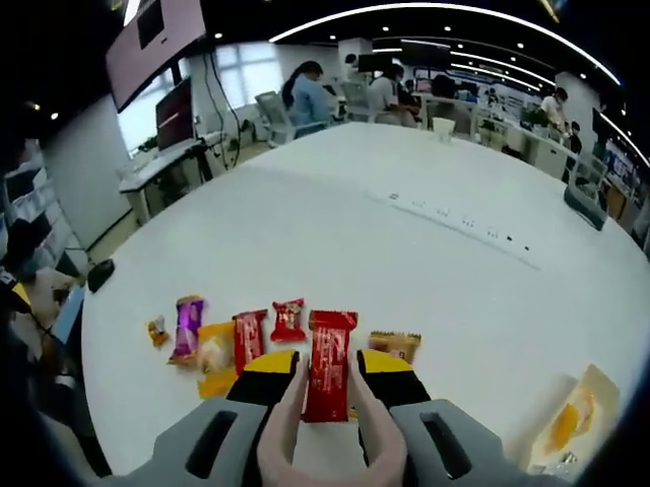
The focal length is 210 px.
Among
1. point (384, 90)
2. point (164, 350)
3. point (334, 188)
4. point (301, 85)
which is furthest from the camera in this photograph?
point (384, 90)

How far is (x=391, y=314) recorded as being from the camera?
0.186 metres

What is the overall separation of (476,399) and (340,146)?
24.70 inches

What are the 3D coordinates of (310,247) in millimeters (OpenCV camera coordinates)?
(-22, -5, 265)

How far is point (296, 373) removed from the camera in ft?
0.259

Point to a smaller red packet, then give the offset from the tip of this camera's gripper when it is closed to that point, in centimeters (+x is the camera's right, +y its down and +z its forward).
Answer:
(287,319), offset (-4.7, 0.5, 5.5)

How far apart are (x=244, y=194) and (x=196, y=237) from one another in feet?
0.463

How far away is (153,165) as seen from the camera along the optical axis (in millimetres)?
519

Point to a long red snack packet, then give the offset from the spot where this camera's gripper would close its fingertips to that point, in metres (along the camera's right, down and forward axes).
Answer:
[328, 362], offset (-0.011, 0.011, -0.012)

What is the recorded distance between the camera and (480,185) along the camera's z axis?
0.348m

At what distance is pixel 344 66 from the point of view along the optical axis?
4.134m

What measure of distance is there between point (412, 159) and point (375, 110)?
1.730 metres

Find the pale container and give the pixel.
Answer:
[571, 417]

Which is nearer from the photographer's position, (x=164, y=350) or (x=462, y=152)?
(x=164, y=350)

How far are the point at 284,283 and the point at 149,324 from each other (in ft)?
0.615

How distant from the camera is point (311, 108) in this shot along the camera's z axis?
1395 mm

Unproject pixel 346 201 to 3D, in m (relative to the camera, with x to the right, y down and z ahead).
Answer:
(0.029, -0.079, 0.335)

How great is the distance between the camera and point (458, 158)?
45.8 cm

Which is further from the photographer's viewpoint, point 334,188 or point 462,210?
point 334,188

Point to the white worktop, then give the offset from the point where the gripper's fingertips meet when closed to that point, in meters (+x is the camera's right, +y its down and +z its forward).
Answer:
(406, 244), offset (0.084, -0.064, 0.122)

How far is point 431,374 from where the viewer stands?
0.138 metres
